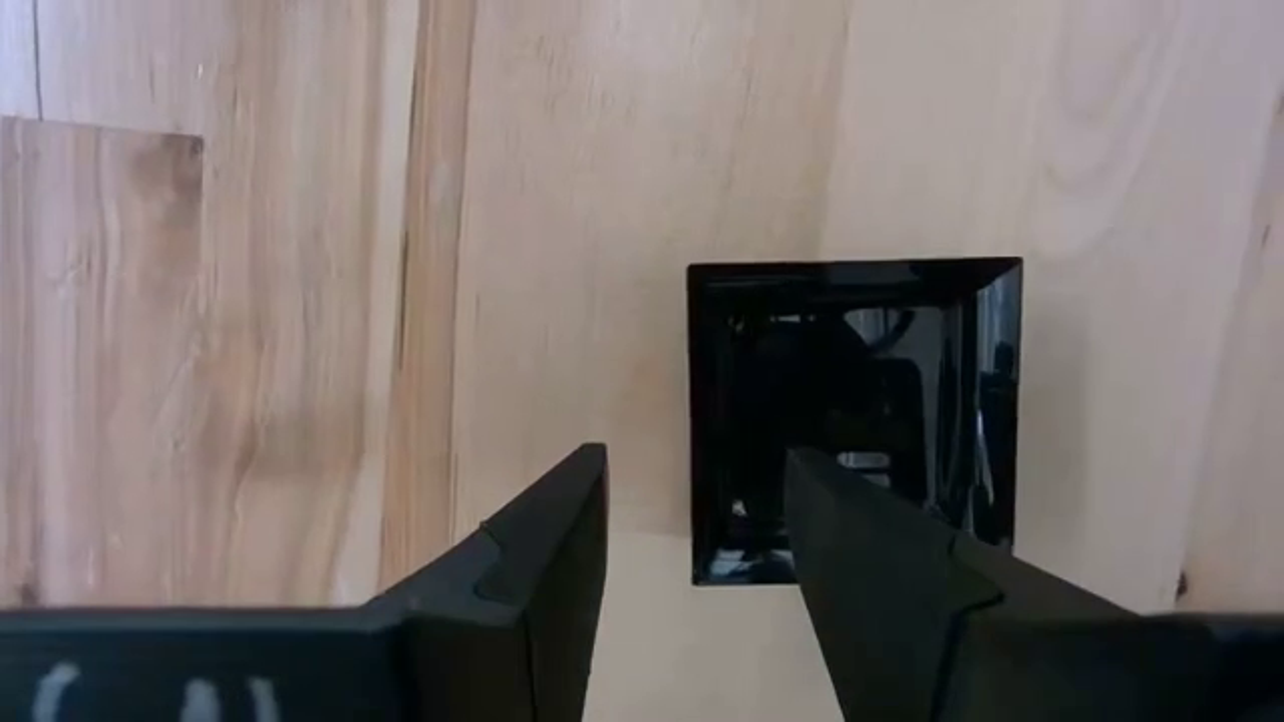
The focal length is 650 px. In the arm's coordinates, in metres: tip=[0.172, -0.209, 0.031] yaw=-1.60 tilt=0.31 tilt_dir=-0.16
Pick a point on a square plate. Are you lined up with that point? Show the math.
Square plate: pixel (853, 420)
Spot straight below the gripper: (693, 458)
Offset right in the image ≈ 0.032 m
Offset up in the image ≈ 0.007 m
Image right, in the arm's axes = (cos(yaw), sin(yaw)) = (cos(-1.60), sin(-1.60)) = (-0.029, -1.000)
Image up, in the arm's axes = (-sin(yaw), cos(yaw)) = (1.000, -0.029)
Move = offset right × image right + offset up × image up = 0.032 × (-0.029, -1.000) + 0.007 × (1.000, -0.029) = (0.006, -0.032) m
Goal = tip + move = (0.172, -0.209) + (0.006, -0.032) = (0.178, -0.241) m
Length of the move = √(0.006² + (-0.032)²) = 0.033 m
Lined up (within 0.02 m)? 0.033 ≥ 0.02, so no
